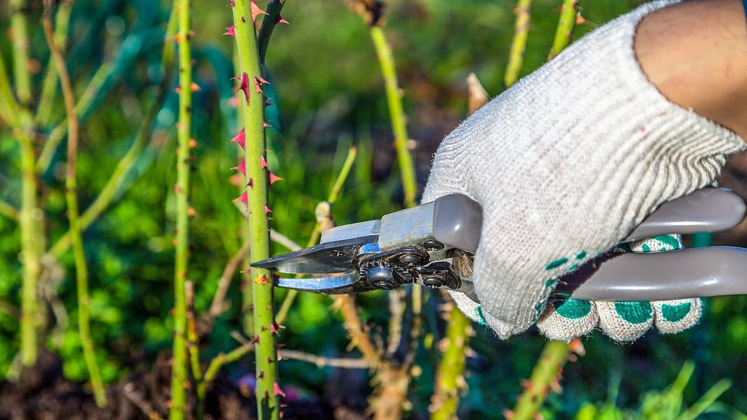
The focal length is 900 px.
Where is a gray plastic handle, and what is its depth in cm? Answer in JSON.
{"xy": [458, 222], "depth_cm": 34.8}
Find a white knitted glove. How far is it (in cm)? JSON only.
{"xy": [622, 312], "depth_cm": 39.4}
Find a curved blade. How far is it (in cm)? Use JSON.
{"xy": [317, 257], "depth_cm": 38.1}
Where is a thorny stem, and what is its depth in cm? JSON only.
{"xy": [74, 215], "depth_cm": 51.3}
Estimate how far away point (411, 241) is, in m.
0.360
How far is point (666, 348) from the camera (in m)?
0.669
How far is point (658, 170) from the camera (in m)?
0.341
